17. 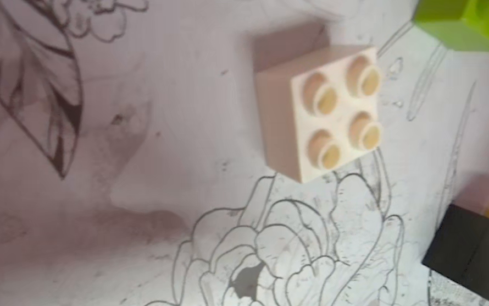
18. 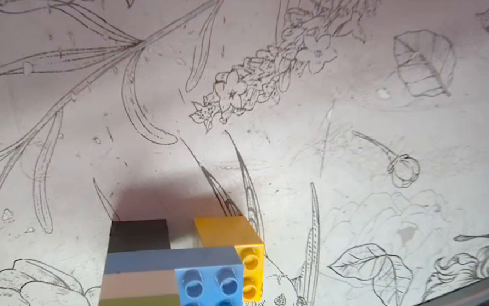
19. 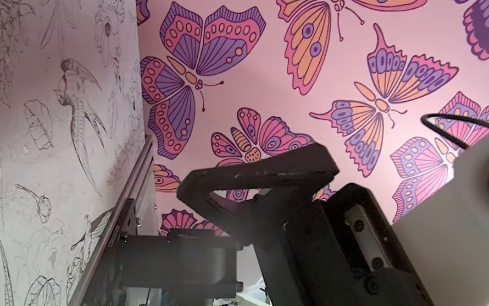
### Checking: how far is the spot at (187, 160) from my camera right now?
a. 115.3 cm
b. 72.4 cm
b.

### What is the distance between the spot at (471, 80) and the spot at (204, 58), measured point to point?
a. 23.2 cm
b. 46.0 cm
b.

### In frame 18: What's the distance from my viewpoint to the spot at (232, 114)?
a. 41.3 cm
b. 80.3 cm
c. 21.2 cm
c.

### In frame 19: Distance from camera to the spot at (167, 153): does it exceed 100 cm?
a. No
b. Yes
a.

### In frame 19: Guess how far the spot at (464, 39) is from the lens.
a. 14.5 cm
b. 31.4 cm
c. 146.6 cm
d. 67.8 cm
d.

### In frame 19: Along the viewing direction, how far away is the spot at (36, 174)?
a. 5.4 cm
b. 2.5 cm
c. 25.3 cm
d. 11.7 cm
c.

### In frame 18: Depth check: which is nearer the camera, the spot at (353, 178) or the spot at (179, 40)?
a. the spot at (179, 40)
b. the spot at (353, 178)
a.

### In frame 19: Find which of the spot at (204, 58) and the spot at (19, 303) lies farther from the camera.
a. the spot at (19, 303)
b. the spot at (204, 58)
b.

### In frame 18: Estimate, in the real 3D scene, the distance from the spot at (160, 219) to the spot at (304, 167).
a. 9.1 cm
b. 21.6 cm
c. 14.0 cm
a.

